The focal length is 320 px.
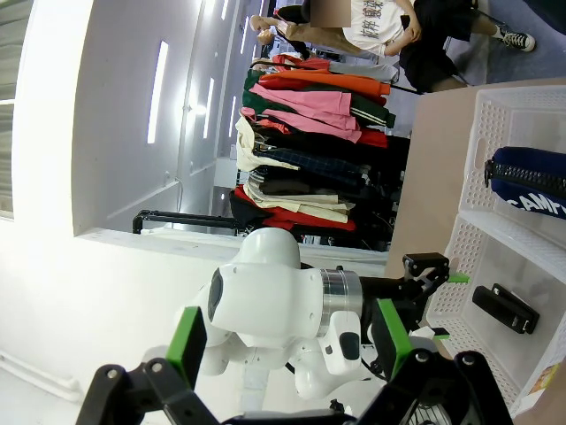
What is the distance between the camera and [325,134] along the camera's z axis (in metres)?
1.77

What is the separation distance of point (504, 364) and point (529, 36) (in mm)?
1575

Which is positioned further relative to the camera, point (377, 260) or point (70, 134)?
point (377, 260)

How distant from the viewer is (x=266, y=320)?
34.3 cm

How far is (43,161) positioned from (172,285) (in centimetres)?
117.7

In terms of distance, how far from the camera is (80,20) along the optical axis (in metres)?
1.46

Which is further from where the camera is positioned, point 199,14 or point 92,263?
point 199,14

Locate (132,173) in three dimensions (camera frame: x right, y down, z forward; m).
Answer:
(-1.332, -0.382, 2.595)

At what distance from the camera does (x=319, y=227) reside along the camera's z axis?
2179 millimetres

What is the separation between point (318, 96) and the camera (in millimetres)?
1646

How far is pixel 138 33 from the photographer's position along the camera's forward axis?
215.7 cm

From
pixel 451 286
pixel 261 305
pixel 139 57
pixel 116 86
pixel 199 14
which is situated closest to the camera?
pixel 261 305

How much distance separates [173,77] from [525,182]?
11.632 ft

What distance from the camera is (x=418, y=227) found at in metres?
0.79

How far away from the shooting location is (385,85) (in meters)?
1.69

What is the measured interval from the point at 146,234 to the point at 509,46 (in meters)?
2.63

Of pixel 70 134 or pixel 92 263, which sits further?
pixel 92 263

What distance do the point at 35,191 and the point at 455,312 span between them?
2.29 m

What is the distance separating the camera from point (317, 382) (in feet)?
2.56

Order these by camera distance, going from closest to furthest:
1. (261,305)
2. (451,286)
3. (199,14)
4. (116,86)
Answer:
(261,305)
(451,286)
(116,86)
(199,14)

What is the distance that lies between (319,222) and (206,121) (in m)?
3.20

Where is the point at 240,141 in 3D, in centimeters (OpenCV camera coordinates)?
(-26.7, -47.3, 194.9)

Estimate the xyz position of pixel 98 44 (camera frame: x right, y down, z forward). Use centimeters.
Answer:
(-123.7, -115.1, 167.4)
